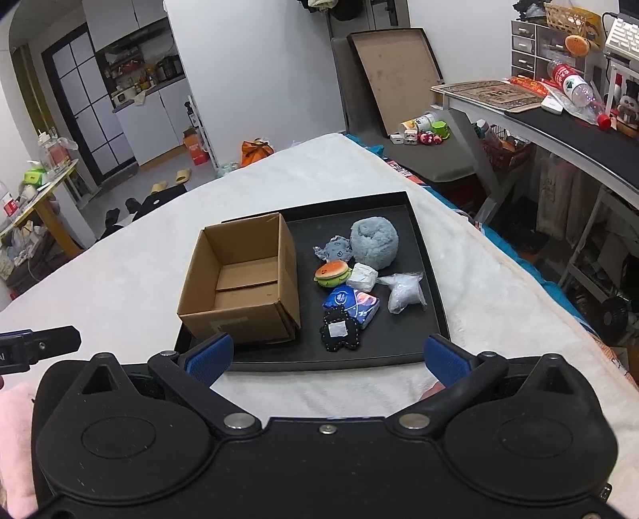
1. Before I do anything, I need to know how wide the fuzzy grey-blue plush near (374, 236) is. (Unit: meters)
0.074 m.
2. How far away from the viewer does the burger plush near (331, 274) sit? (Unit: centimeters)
44.3 cm.
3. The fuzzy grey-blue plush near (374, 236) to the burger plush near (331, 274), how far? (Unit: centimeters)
8.8 cm.
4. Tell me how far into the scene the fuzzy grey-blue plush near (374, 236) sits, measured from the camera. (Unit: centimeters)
45.3 cm.
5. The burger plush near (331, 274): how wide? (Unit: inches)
2.1 in.
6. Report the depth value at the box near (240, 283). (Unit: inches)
19.6 in.
